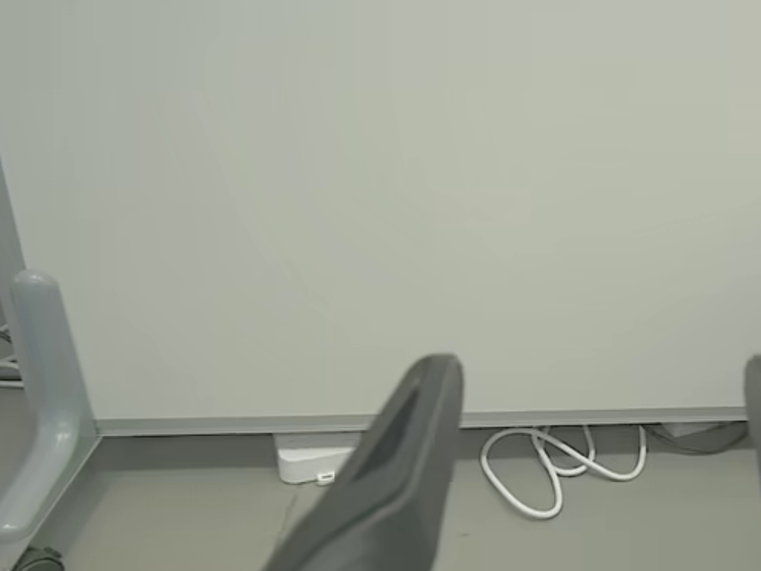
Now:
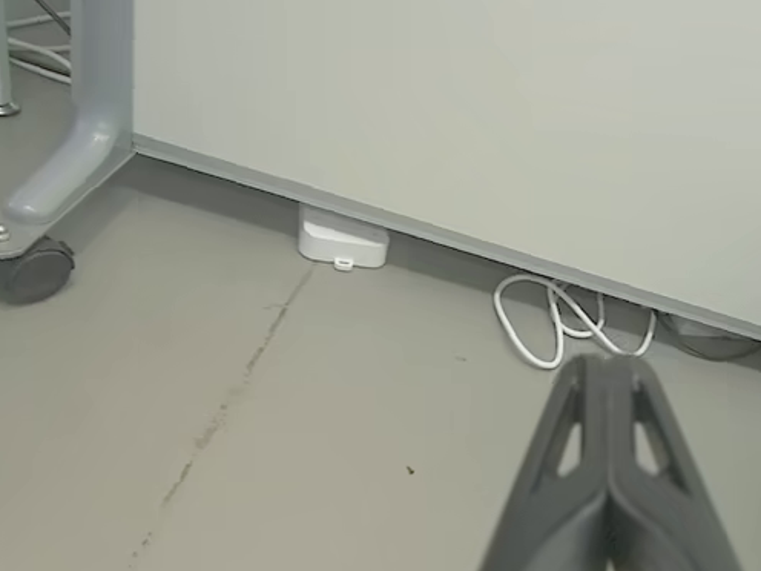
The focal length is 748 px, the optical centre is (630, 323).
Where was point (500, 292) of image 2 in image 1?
[486, 454]
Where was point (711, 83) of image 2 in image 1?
[613, 204]
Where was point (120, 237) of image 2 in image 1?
[105, 523]
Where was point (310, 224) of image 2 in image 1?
[286, 451]
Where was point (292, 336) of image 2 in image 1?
hidden
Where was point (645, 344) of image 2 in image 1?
[640, 461]
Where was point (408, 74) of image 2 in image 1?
[333, 286]
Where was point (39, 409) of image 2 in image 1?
out of view
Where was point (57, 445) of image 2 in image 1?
out of view
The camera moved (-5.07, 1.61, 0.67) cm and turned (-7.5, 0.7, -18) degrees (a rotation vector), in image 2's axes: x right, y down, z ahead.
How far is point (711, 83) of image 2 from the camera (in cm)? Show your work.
In image 1: (613, 204)
Lens distortion: small
With the camera's turn undone = (613, 204) rotated by (7.5, -0.7, 18) degrees = (658, 102)
Parallax in x = 658 - 711 = -53 px
Pixels from centre = 658 - 630 = 28 px
Depth = (focal length * move right - pixels from centre * move ahead) / parallax = (748 * (-5.07) - 28 * 0.67) / (-53) = (-3792.36 - 18.76) / (-53) = -3811.12 / (-53) = 71.9 cm
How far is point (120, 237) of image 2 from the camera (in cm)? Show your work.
In image 1: (105, 523)
Lens distortion: too large to triangulate
Estimated depth ≈ 72.7 cm
